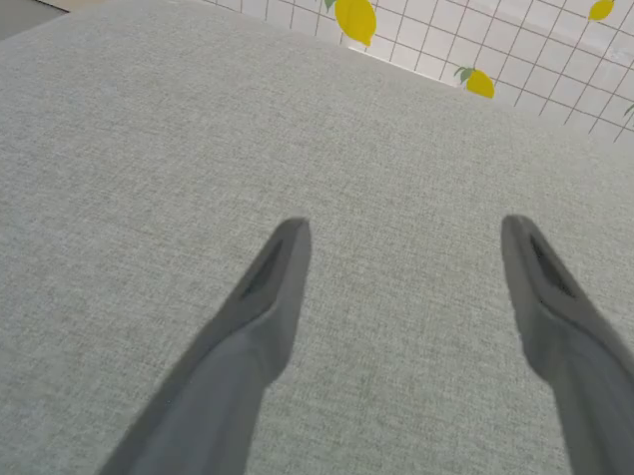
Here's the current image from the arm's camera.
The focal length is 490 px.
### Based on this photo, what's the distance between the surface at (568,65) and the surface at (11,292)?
86.2 centimetres

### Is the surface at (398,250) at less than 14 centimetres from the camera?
no

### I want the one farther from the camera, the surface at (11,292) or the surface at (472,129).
the surface at (472,129)

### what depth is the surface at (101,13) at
36.0 centimetres

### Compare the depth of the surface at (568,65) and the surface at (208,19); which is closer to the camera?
the surface at (208,19)

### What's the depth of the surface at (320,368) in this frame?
18.0 centimetres

